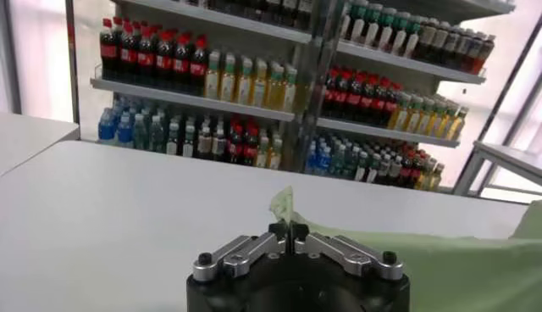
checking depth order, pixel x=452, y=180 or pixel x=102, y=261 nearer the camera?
Pixel x=102, y=261
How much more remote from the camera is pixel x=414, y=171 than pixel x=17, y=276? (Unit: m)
1.267 m
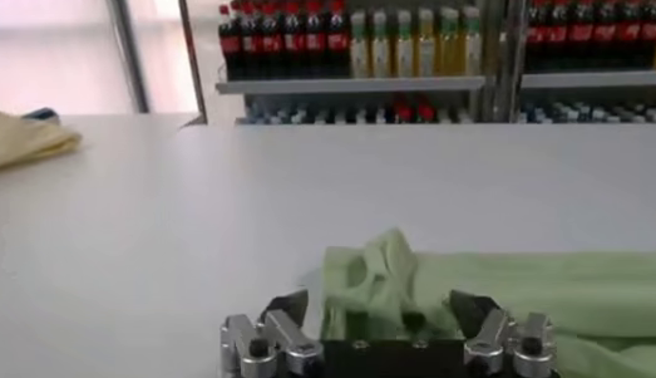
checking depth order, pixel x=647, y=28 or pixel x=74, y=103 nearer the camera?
Pixel x=647, y=28
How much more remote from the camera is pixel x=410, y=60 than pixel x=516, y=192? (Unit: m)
0.898 m
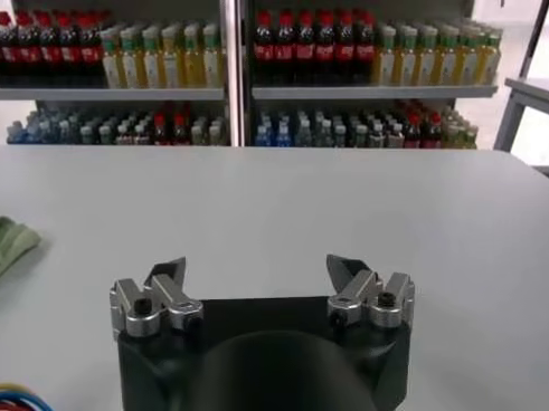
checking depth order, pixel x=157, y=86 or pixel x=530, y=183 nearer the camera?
Pixel x=530, y=183
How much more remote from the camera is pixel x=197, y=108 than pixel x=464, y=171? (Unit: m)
0.995 m
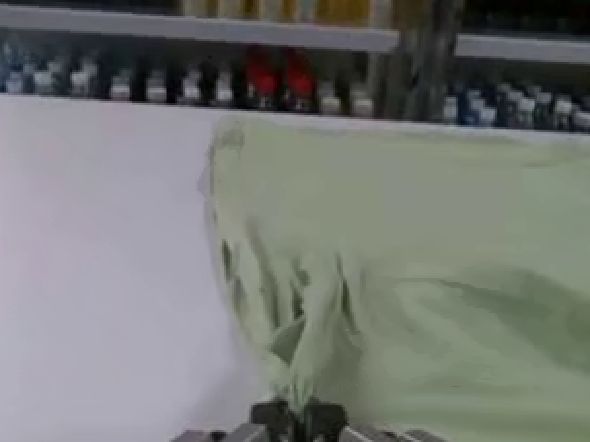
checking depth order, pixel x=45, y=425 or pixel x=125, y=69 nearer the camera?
Pixel x=45, y=425
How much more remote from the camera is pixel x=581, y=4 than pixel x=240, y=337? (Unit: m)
1.036 m
